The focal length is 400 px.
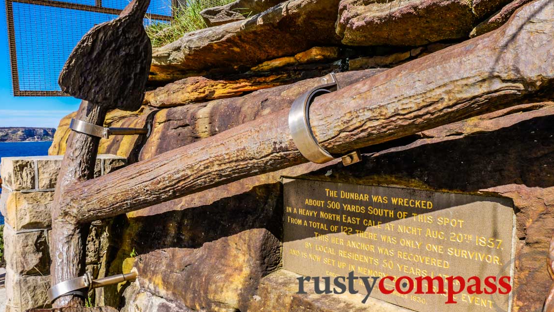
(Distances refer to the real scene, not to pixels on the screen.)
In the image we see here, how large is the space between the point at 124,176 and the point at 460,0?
2.30 m

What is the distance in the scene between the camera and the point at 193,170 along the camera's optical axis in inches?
91.9

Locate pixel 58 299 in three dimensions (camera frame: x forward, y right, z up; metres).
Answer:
(2.90, -1.59, -1.04)

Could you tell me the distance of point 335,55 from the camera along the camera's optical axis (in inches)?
129

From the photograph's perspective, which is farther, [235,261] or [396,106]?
[235,261]

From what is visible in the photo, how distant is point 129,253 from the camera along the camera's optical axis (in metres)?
3.59

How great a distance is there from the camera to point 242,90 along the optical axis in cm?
381

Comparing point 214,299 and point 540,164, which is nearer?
point 540,164

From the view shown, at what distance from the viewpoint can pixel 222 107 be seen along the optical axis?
3323 mm

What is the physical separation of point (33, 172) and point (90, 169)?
53 cm

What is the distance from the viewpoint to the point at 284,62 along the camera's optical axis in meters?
3.61

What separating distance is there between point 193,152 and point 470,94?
151 cm

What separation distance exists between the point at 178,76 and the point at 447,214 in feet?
10.8

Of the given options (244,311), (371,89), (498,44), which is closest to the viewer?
(498,44)

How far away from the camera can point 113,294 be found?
11.8ft

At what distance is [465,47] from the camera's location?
1484mm

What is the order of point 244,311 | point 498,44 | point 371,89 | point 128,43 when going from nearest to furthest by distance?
point 498,44 < point 371,89 < point 244,311 < point 128,43

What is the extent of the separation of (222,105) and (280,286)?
1.56m

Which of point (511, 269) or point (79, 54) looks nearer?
point (511, 269)

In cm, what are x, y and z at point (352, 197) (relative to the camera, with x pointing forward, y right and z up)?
(237, 44, -24)

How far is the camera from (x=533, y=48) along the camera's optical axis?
133 cm

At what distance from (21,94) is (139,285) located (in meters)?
3.05

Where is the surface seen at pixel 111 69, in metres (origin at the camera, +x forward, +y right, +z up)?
(3.13, -1.30, 0.68)
